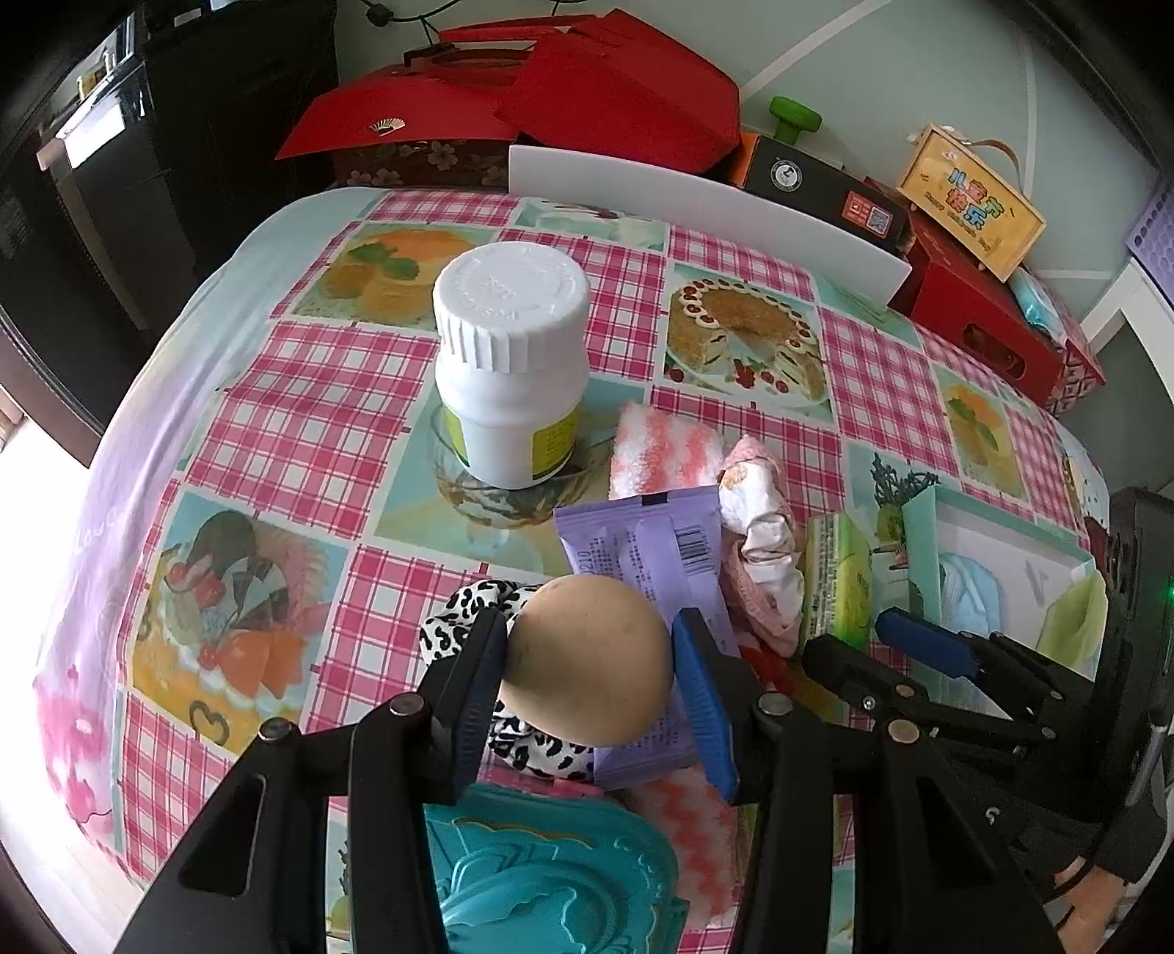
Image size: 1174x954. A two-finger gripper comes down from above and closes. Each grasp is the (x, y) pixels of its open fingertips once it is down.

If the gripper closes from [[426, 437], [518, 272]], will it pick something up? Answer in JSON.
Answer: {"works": true}

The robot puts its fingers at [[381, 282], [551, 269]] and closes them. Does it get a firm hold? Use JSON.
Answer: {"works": false, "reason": "misses"}

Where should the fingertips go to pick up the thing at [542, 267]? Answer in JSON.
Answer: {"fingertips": [[409, 360], [613, 352]]}

